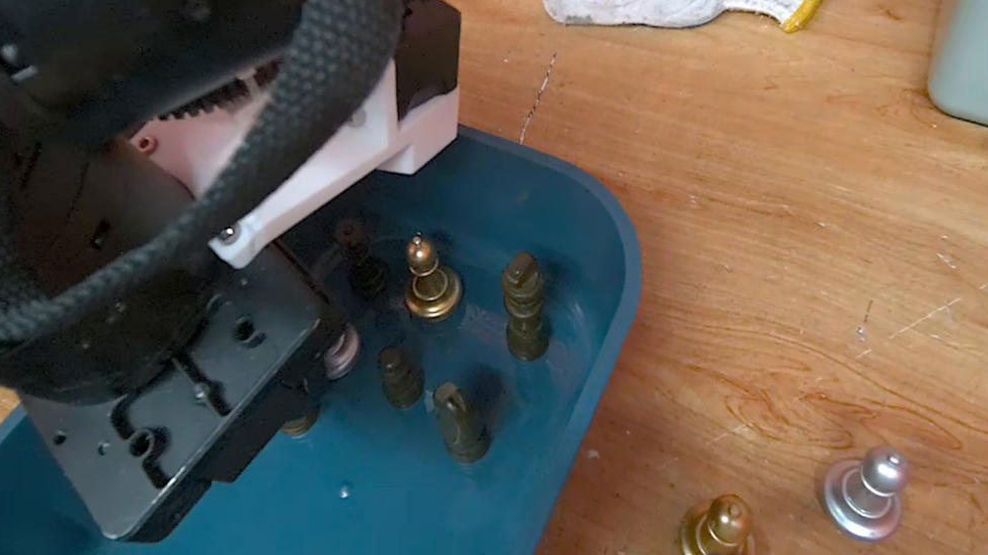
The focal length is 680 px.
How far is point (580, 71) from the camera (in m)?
0.39
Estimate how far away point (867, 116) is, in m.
0.35
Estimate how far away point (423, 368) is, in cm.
28.4
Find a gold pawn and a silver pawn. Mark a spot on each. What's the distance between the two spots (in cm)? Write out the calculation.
Gold pawn: pixel (717, 529), depth ≈ 20.5 cm
Silver pawn: pixel (865, 483), depth ≈ 21.4 cm
Difference across the image ≈ 5.1 cm
Depth difference = 21.4 - 20.5 = 0.9 cm
Distance = sqrt(difference across the image^2 + depth difference^2) = sqrt(5.1^2 + 0.9^2) = 5.2 cm
